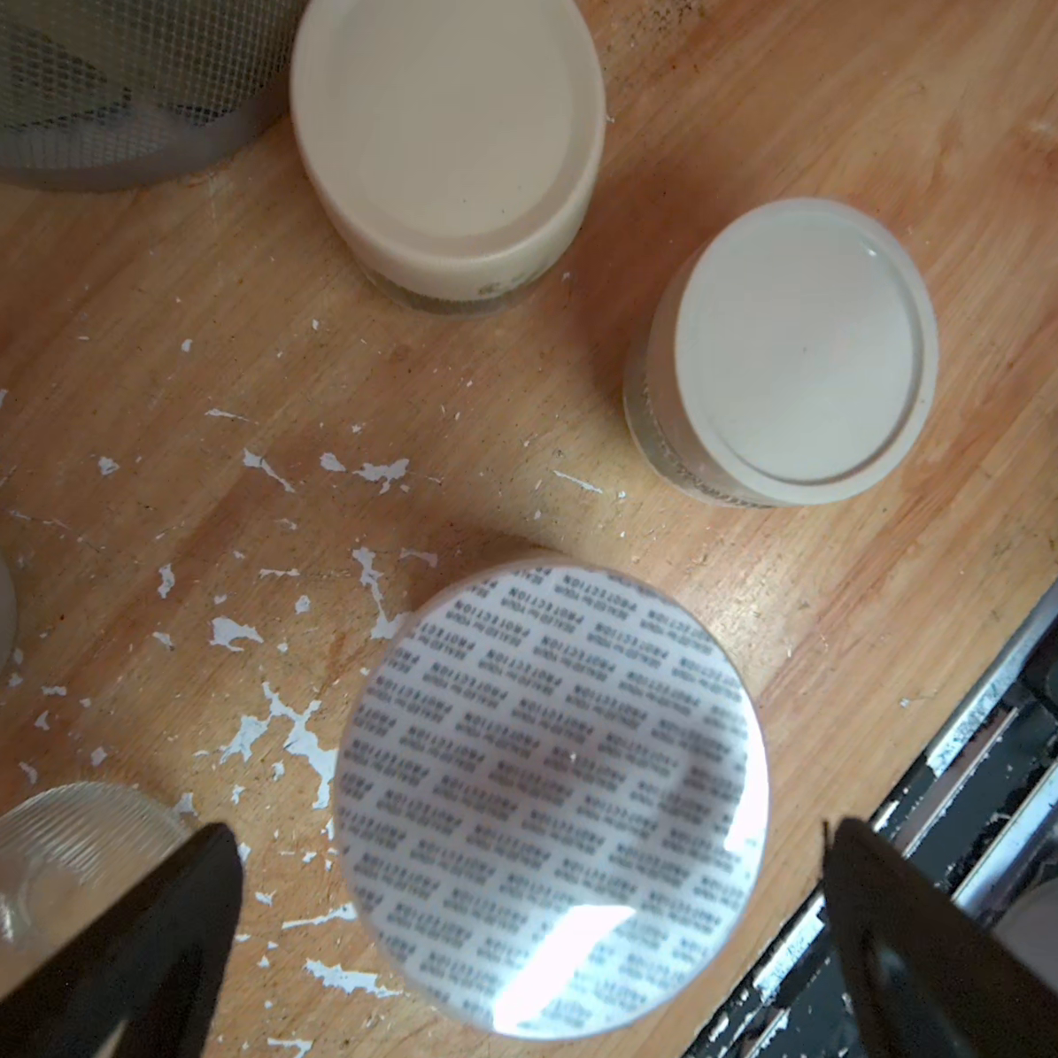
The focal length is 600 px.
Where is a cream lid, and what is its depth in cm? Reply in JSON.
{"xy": [803, 315], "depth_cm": 16.3}
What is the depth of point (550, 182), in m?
0.156
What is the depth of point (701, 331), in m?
0.160
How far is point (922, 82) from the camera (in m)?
0.252
